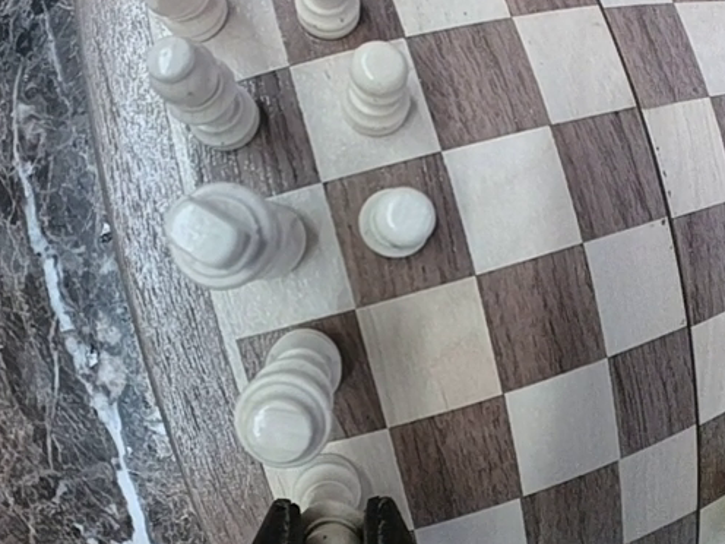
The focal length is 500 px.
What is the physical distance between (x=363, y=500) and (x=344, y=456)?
0.013 meters

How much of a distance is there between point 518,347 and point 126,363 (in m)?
0.113

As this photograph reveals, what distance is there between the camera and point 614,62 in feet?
0.385

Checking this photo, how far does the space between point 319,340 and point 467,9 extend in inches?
3.57

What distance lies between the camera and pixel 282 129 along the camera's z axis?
116mm

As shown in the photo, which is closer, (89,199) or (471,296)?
(471,296)

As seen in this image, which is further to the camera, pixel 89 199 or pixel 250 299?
pixel 89 199

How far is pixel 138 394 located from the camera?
141 millimetres

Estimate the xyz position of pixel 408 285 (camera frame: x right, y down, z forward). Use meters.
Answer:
(0.011, 0.003, 0.118)

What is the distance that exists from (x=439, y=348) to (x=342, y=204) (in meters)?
0.041

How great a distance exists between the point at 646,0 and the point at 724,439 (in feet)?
0.438

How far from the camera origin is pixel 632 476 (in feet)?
0.398

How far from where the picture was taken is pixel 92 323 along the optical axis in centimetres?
14.0

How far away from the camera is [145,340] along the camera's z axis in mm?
117

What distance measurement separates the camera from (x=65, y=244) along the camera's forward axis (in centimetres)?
13.9

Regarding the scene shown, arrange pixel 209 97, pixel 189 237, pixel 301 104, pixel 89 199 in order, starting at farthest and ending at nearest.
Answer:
pixel 89 199, pixel 301 104, pixel 209 97, pixel 189 237

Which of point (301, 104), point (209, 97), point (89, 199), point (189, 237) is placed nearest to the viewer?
point (189, 237)

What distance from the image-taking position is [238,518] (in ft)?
0.389

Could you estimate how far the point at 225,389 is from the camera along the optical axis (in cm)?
11.7

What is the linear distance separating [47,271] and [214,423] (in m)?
0.077

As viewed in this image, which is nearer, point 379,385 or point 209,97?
point 209,97

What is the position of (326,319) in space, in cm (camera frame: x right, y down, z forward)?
(-0.8, 1.1, 11.7)

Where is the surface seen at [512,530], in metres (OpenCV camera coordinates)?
(0.042, 0.070, 0.121)
